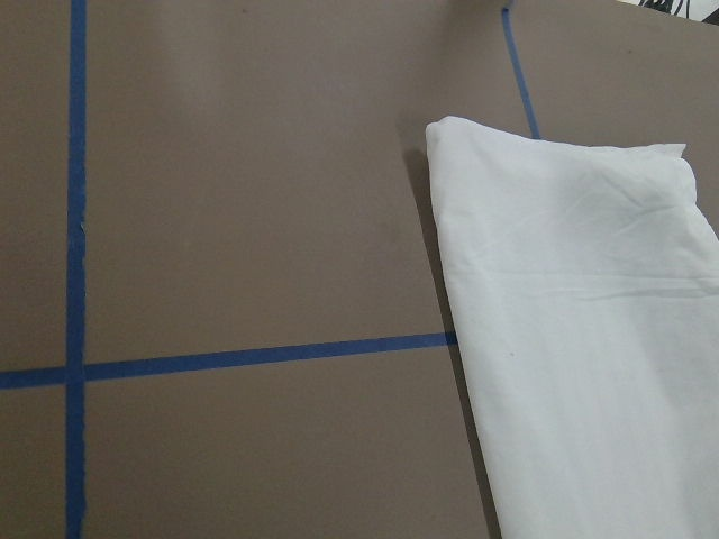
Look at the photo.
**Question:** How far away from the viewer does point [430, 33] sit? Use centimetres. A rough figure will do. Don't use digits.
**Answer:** Fifty centimetres

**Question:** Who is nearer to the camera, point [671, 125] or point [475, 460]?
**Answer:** Point [475, 460]

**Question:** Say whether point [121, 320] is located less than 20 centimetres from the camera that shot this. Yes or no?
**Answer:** No

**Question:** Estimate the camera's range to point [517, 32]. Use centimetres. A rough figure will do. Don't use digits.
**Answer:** Fifty-five centimetres

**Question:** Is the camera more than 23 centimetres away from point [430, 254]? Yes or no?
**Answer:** Yes

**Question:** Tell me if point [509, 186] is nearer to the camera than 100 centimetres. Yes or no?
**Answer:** Yes

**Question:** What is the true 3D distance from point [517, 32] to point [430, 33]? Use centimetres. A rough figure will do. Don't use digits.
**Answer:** Eleven centimetres

